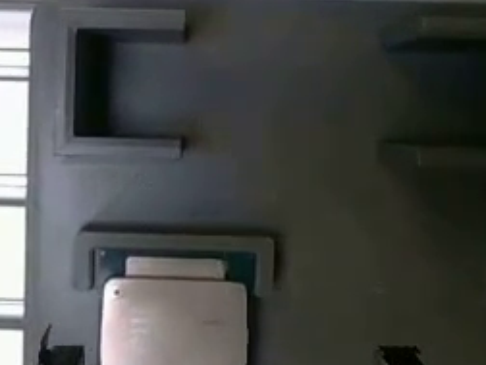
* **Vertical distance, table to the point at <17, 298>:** 0.000 metres.
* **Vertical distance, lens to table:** 0.238 metres.
